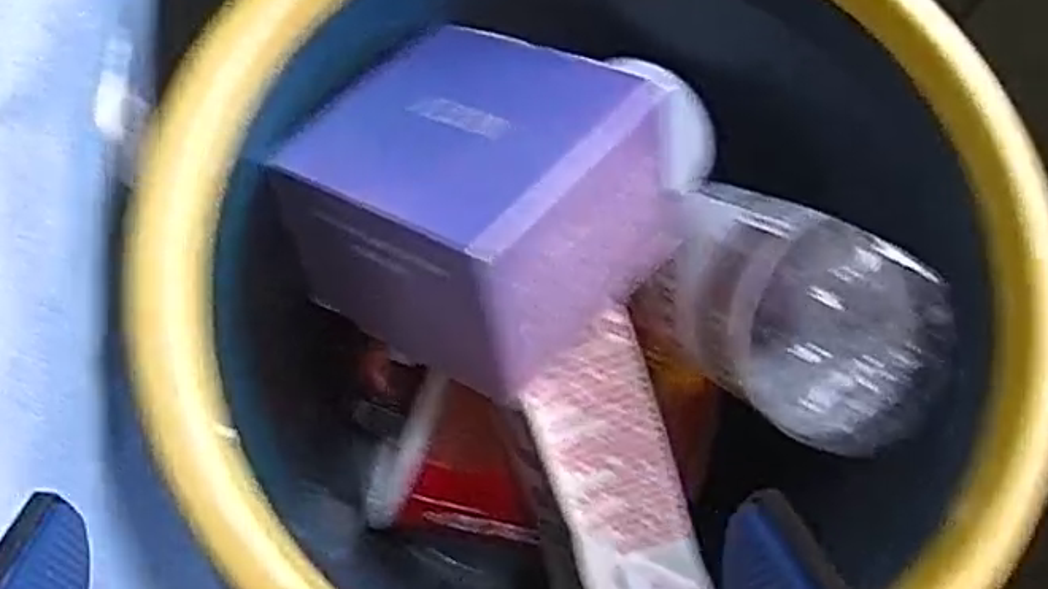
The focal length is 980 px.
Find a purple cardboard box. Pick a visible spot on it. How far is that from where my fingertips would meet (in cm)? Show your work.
Where the fingertips would meet: at (412, 527), depth ~ 12.9 cm
Purple cardboard box: at (478, 196), depth ~ 22.4 cm
Forward = object depth - fingertip depth = 22.4 - 12.9 = 9.5 cm
Right of the fingertips ~ 1.6 cm
Down from the fingertips ~ -5.1 cm
Distance = sqrt(forward**2 + right**2 + down**2) = sqrt(9.5**2 + 1.6**2 + (-5.1)**2) = 10.9 cm
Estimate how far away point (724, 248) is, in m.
0.266
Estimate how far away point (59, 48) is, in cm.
19.2
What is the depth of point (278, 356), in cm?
28.3
